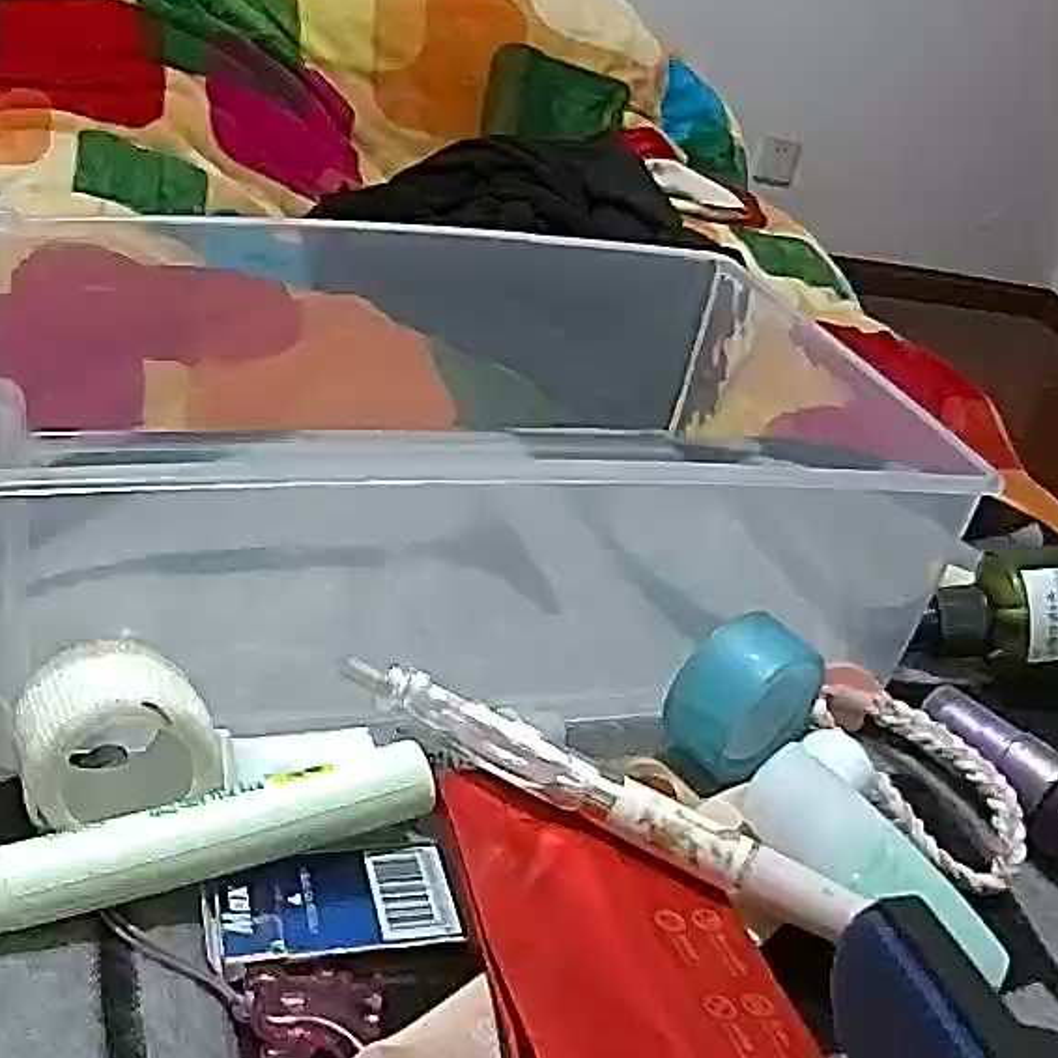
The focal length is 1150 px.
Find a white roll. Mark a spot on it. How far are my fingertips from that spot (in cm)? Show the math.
Where the fingertips would meet: at (384, 889), depth ≈ 13.1 cm
White roll: at (109, 728), depth ≈ 20.7 cm
Forward = object depth − fingertip depth = 20.7 − 13.1 = 7.6 cm
Right of the fingertips ≈ -5.1 cm
Down from the fingertips ≈ -0.9 cm
Straight-line distance = √(forward² + right² + down²) = √(7.6² + (-5.1)² + (-0.9)²) = 9.2 cm
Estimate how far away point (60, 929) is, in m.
0.21
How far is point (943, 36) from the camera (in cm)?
185.8
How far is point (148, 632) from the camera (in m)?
0.23
